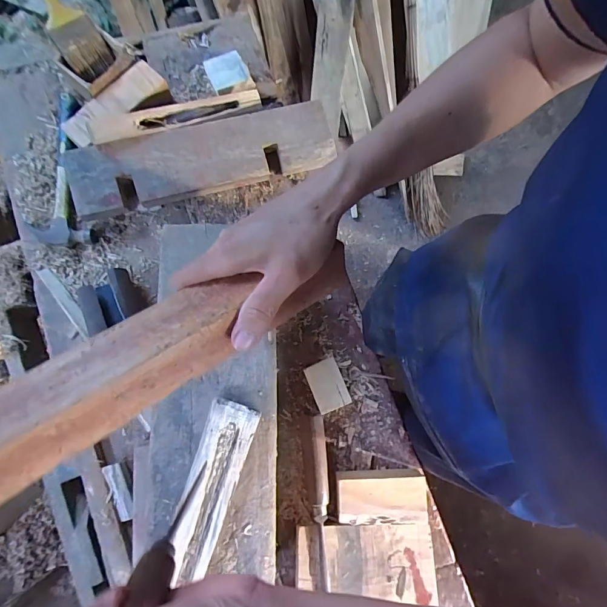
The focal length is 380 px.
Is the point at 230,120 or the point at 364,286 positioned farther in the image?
the point at 364,286

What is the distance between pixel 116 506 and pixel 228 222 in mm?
467

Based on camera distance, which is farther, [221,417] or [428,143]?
[221,417]

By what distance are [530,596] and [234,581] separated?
1.287 meters

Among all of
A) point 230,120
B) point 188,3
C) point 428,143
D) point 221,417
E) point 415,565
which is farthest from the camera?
point 188,3

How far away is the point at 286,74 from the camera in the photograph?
112.1 centimetres

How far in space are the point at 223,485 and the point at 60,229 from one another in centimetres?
47.6

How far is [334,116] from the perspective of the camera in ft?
3.746

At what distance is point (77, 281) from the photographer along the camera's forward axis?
0.607 metres

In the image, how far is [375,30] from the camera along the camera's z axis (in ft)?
3.295

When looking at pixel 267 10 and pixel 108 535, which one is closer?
pixel 108 535

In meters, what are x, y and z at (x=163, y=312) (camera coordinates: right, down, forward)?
(-0.095, 0.006, 0.256)

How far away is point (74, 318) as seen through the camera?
1.946ft

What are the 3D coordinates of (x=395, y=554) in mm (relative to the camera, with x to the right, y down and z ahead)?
(131, 358, 537)

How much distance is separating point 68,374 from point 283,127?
540mm

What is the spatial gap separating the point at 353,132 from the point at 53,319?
3.174ft

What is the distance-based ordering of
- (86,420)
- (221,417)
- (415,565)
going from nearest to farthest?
1. (86,420)
2. (221,417)
3. (415,565)

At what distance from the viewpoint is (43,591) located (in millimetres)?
880

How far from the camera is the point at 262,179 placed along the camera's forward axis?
65.3 centimetres

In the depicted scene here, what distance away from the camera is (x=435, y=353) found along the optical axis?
344 mm

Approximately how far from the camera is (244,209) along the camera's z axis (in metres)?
0.650

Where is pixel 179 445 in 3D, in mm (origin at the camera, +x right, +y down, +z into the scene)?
(-146, 167, 443)

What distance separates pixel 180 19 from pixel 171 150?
827 millimetres
